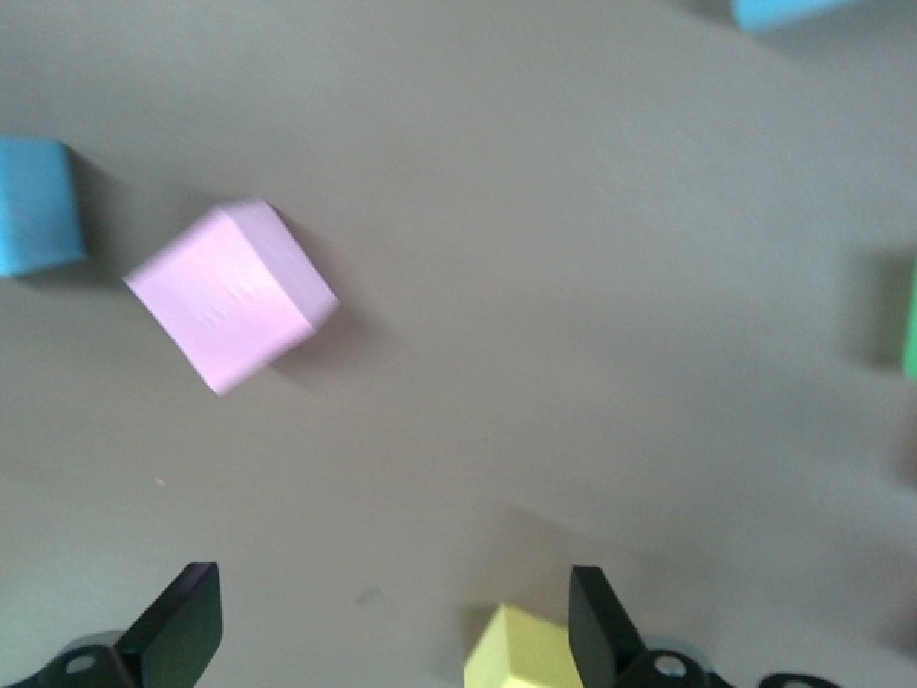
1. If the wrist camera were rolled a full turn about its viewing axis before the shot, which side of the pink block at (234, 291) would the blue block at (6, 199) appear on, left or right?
Left.
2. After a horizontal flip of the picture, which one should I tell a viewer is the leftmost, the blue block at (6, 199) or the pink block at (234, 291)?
The pink block.
